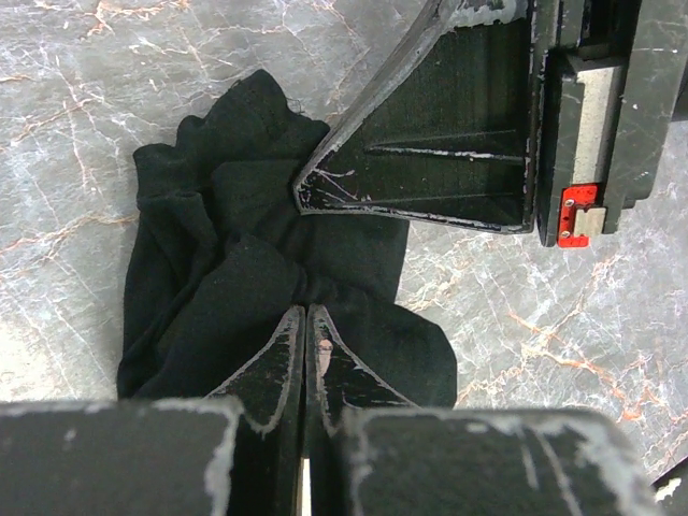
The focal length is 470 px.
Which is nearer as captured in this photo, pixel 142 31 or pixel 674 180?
pixel 142 31

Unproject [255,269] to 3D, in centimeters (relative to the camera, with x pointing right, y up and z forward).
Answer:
(-2.9, -0.4, 14.7)

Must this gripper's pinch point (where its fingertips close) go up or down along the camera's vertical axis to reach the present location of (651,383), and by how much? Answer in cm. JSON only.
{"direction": "down", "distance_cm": 5.1}

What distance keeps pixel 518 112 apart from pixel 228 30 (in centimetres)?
11.4

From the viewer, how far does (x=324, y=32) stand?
194 millimetres

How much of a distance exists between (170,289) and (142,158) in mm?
46

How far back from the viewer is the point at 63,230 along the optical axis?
14.4 centimetres

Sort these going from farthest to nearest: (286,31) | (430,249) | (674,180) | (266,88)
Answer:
1. (674,180)
2. (430,249)
3. (286,31)
4. (266,88)

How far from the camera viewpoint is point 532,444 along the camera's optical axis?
1.29 inches

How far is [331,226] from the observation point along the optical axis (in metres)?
0.175

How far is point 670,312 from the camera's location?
0.931 ft

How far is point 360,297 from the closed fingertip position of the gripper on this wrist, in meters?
0.031

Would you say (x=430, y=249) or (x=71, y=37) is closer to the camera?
(x=71, y=37)

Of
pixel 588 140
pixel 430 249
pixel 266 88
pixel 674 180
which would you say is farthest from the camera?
pixel 674 180

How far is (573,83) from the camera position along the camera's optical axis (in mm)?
105

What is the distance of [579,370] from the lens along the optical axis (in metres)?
0.245

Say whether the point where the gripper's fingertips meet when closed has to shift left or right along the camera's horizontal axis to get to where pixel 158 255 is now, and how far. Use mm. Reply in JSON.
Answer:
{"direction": "left", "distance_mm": 49}

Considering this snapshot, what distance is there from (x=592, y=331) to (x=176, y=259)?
216mm

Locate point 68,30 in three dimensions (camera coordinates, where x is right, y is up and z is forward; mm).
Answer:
(-93, 77, 149)

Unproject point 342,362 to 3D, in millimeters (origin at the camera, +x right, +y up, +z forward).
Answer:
(-1, -22, 96)

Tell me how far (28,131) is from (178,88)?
52mm

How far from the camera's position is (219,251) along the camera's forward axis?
15.2 centimetres

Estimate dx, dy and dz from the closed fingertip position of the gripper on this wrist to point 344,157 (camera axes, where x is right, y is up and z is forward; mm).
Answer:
(12, 52, 3)

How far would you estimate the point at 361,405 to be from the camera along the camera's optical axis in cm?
7.5

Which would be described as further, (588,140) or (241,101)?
(241,101)

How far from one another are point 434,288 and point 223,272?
102 mm

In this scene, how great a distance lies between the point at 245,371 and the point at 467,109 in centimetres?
9.3
